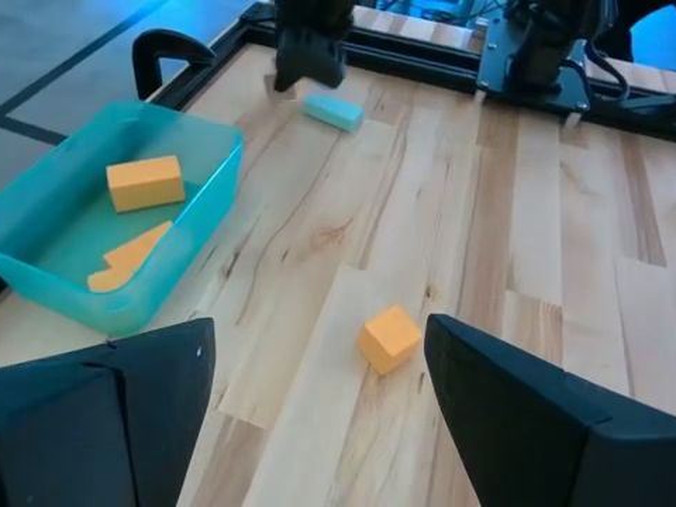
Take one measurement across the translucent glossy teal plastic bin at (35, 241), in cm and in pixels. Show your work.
True size ≈ 13.5 cm
Edge pixels: (48, 153), (193, 259)
Size in the image = sqrt((193 - 48)^2 + (259 - 153)^2) = 180 px
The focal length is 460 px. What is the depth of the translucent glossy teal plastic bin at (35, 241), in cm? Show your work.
Distance from the camera = focal length * true size / size in the image = 460 * 13.5 / 180 = 34.5 cm
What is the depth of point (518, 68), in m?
0.53
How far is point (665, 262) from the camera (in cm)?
39.5
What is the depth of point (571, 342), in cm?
33.8
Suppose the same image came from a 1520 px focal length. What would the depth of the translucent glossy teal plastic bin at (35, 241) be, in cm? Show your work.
Distance from the camera = focal length * true size / size in the image = 1520 * 13.5 / 180 = 114.0 cm
